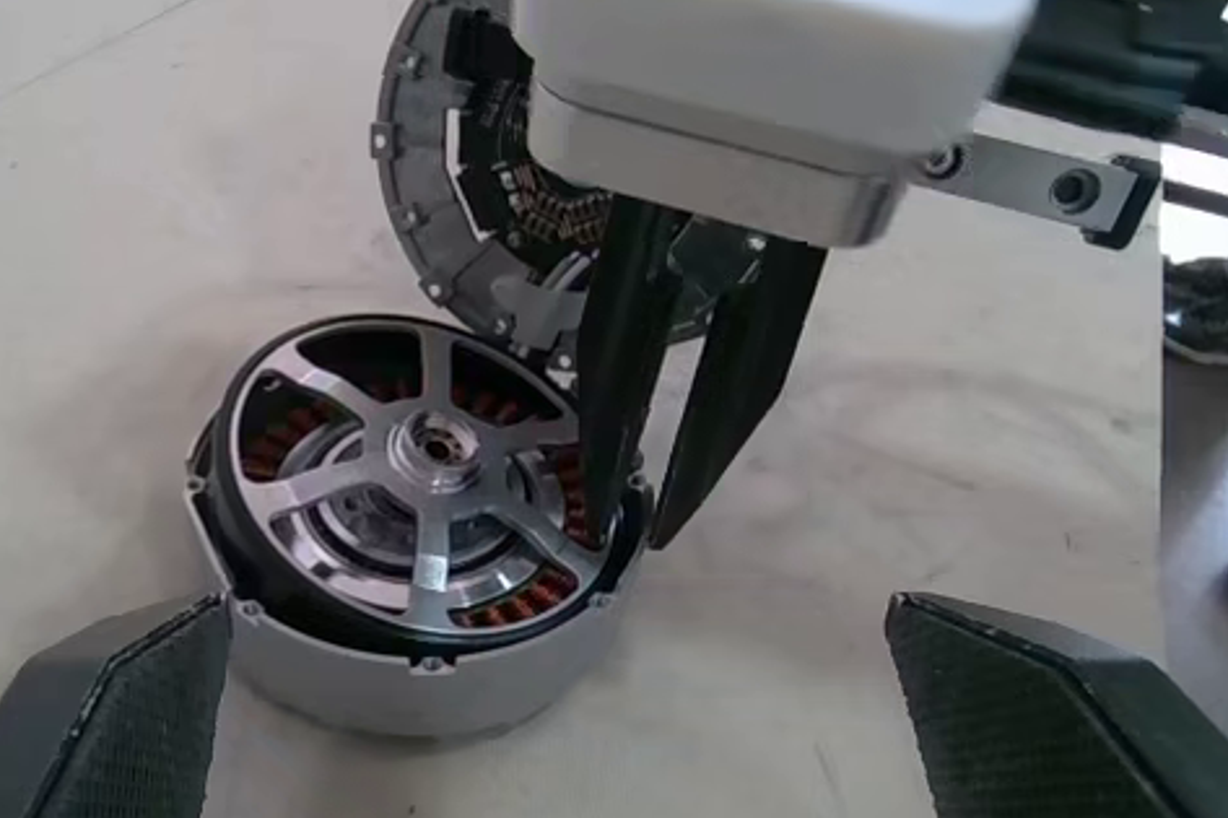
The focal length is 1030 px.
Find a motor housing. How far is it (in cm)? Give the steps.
Pixel: (395, 679)
Edge pixels: (209, 424), (600, 646)
Size in pixels = √((600 - 209)² + (646 - 424)²) = 450 px
Real size ≈ 8.5 cm
Depth = focal length × real size / size in pixels = 1030 × 8.5 / 450 = 19.5 cm
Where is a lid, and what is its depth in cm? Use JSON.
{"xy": [440, 144], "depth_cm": 19.5}
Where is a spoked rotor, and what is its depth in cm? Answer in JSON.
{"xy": [424, 455], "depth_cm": 19.8}
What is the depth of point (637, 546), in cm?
20.0
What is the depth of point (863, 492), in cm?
25.9
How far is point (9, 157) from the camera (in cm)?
33.1
